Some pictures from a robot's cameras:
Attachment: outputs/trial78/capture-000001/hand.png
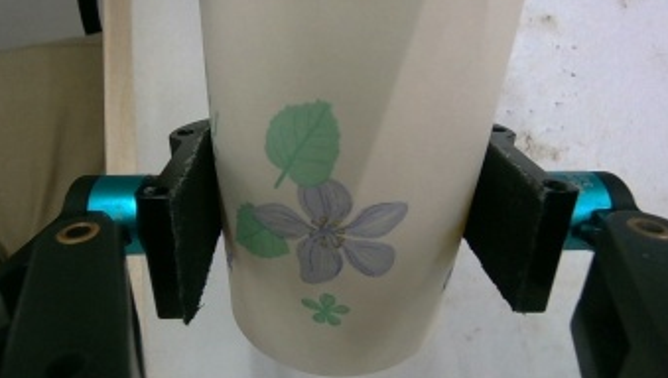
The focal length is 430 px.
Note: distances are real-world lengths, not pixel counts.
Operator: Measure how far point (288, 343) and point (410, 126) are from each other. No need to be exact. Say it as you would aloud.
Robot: Fifty-three millimetres.
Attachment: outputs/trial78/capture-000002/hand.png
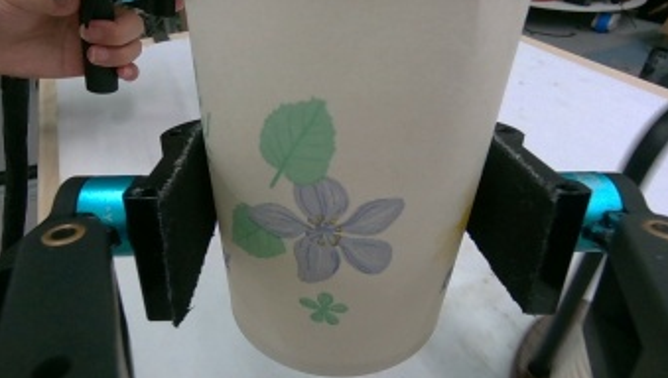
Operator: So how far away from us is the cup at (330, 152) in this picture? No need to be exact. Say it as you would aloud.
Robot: Seventy-one millimetres.
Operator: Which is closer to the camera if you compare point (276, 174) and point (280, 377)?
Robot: Point (276, 174).
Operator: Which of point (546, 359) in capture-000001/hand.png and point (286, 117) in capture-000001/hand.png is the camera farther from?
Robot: Point (546, 359) in capture-000001/hand.png.
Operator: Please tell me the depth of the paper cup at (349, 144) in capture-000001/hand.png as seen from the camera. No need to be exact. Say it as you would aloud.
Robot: Sixty-nine millimetres.
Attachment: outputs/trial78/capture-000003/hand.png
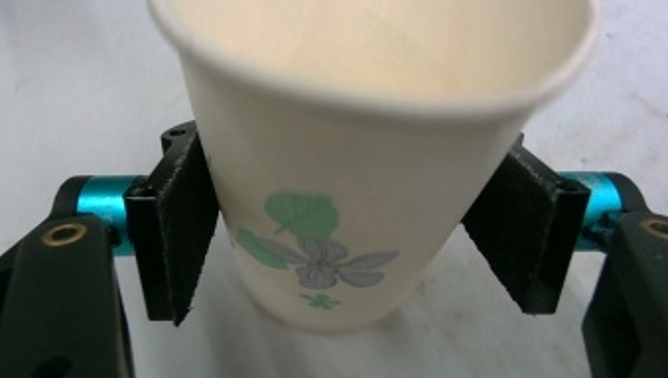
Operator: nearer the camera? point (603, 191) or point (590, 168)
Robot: Point (603, 191).
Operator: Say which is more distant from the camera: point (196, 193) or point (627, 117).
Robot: Point (627, 117).
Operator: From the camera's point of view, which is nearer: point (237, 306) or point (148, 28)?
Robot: Point (237, 306).
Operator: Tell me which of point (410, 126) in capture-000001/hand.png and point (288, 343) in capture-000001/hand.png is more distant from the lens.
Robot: Point (288, 343) in capture-000001/hand.png.
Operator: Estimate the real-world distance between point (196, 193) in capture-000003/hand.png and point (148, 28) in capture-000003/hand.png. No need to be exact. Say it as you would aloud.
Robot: One hundred thirty-eight millimetres.
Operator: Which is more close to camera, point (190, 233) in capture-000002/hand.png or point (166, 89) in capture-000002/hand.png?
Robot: Point (190, 233) in capture-000002/hand.png.
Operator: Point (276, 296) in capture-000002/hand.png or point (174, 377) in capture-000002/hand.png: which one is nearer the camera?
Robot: Point (276, 296) in capture-000002/hand.png.
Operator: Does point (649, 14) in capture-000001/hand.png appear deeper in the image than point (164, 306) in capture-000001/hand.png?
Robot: Yes.
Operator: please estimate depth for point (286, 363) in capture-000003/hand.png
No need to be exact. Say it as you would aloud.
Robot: One hundred ten millimetres.
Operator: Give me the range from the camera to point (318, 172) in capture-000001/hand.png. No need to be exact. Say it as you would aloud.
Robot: Seventy-two millimetres.
